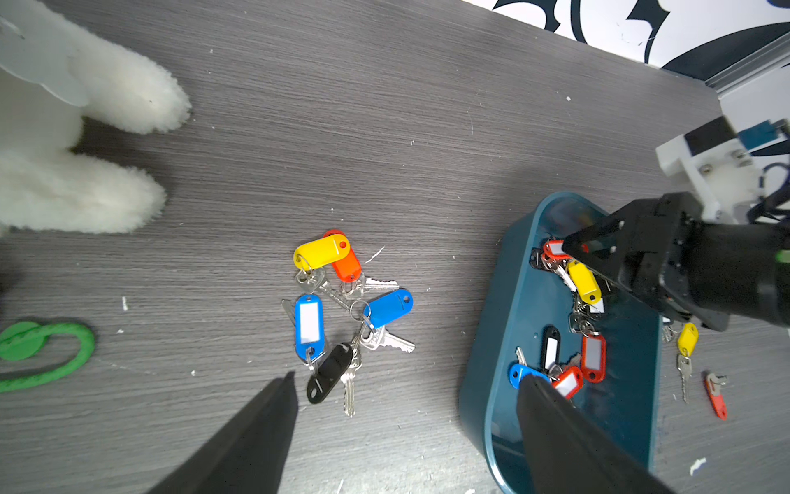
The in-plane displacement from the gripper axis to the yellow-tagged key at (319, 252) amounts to 0.070 meters to the left and 0.030 meters down.
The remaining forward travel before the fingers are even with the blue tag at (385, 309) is 0.135 meters.
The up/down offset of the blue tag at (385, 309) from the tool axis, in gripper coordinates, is 0.080 meters down.
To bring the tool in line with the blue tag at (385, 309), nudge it left.
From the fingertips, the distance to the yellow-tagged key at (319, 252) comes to 0.164 meters.
